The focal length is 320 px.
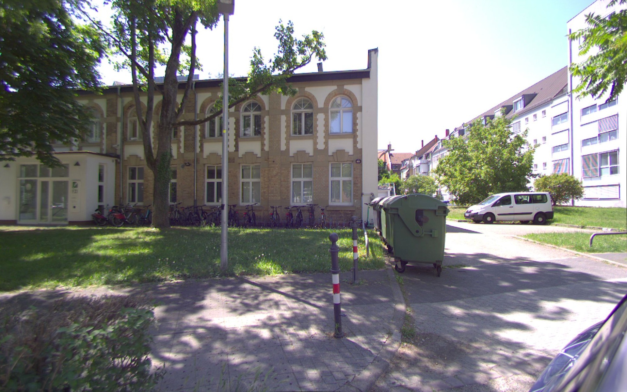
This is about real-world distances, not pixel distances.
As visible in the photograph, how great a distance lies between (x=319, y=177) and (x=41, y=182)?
50.0 ft

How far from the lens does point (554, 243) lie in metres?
9.42

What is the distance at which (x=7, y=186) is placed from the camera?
17905 mm

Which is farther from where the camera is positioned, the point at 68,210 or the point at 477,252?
the point at 68,210

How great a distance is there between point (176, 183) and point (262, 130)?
5.73 metres

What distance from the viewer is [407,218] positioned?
19.6 ft

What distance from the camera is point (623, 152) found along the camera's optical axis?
28823 millimetres

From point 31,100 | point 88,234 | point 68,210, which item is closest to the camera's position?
point 88,234

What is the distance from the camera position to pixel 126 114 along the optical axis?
63.1 ft

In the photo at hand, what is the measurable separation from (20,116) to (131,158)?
7314 millimetres

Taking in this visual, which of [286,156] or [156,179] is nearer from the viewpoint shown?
[156,179]

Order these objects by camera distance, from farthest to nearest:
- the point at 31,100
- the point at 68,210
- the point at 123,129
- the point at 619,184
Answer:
the point at 619,184
the point at 123,129
the point at 68,210
the point at 31,100

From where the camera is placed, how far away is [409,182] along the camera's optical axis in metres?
76.1

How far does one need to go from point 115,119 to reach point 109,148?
67.5 inches

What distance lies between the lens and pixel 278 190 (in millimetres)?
17336

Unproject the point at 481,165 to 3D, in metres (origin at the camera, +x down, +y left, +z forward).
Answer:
(-2.32, -15.36, 28.89)

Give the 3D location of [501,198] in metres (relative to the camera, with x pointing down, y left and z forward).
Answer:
(0.35, -11.72, 19.75)

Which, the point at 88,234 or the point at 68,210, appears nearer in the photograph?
the point at 88,234

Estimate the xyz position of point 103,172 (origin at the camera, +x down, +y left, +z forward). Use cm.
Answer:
(-109, 1168, 1842)

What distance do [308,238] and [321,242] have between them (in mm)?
1057

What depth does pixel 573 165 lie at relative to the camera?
34747mm

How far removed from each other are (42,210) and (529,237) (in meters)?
25.3

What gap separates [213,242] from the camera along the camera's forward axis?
28.8 ft
